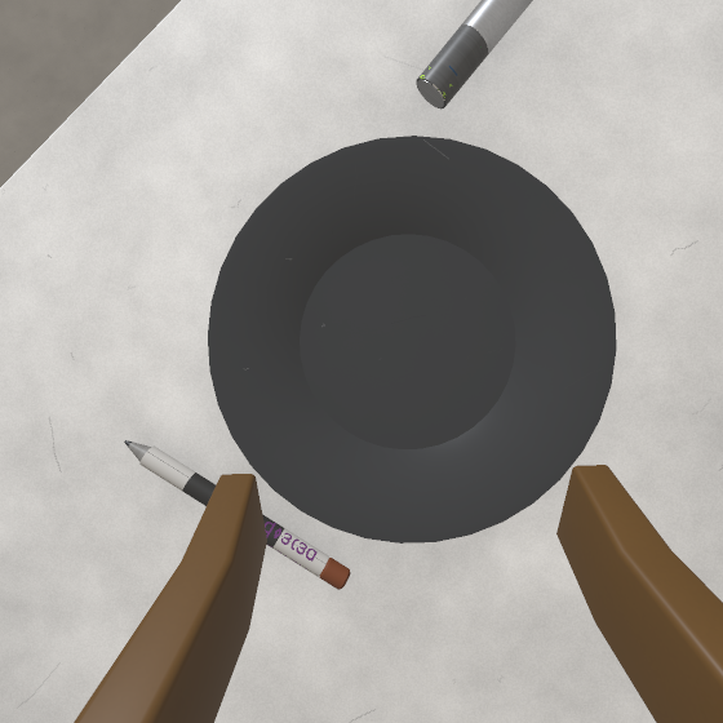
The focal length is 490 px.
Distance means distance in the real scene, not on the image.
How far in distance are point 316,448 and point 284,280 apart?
6.5cm

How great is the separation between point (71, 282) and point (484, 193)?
6.57 inches

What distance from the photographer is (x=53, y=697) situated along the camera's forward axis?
0.208 meters

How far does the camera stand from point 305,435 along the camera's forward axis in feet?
0.616

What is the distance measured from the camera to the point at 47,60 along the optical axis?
56.6 cm

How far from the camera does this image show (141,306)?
20.0cm

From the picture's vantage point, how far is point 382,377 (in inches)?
7.52

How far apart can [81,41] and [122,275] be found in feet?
1.835

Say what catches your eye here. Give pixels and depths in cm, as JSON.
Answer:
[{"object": "pen", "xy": [274, 531], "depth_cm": 19.2}, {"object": "plate", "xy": [412, 340], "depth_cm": 19.0}, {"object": "battery", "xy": [468, 49], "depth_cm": 17.5}]

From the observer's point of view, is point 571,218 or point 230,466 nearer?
point 571,218

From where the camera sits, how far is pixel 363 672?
0.200 meters

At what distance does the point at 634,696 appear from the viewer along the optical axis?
0.635 feet

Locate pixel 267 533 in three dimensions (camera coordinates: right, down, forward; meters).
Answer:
(-0.036, 0.067, 0.191)

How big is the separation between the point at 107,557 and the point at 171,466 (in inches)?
2.02

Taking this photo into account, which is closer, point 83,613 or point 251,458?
point 251,458

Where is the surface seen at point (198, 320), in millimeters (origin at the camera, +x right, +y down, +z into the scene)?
(-66, -16, 199)

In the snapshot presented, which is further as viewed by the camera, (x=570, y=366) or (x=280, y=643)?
(x=280, y=643)

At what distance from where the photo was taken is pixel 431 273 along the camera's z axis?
0.619ft
